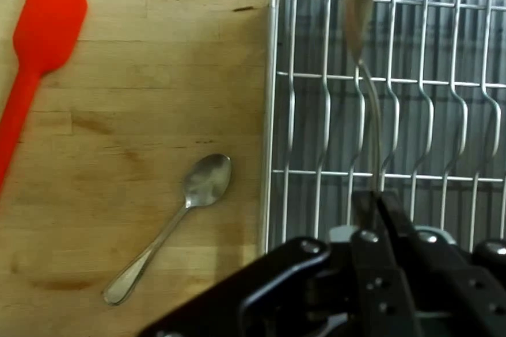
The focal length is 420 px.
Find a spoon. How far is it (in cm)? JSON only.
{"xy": [206, 181], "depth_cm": 41.9}
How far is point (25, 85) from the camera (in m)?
0.41
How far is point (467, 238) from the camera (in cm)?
41.6
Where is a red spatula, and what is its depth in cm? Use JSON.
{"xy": [54, 7], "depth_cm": 40.8}
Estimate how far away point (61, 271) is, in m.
0.43
